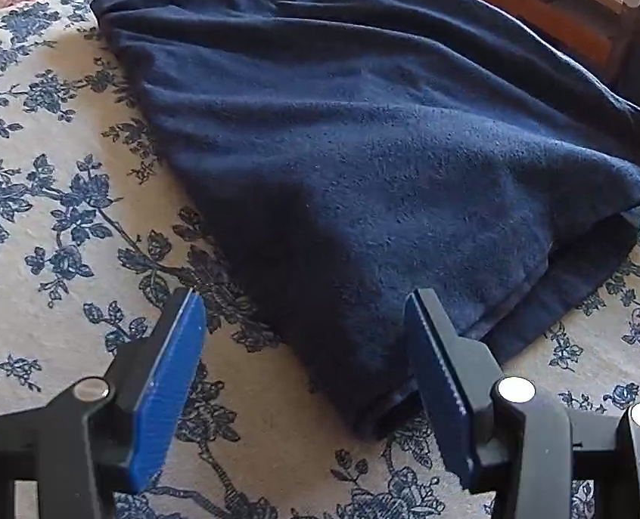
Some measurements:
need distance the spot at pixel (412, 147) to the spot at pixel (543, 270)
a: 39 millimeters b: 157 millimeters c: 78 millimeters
c
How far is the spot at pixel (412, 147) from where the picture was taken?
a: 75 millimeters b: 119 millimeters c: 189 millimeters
c
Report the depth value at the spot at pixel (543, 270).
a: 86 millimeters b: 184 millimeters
b
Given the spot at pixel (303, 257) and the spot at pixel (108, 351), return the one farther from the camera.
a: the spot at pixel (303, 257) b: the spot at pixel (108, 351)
a
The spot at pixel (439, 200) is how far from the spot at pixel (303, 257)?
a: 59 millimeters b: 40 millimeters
a
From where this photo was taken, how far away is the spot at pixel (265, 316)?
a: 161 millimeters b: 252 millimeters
a
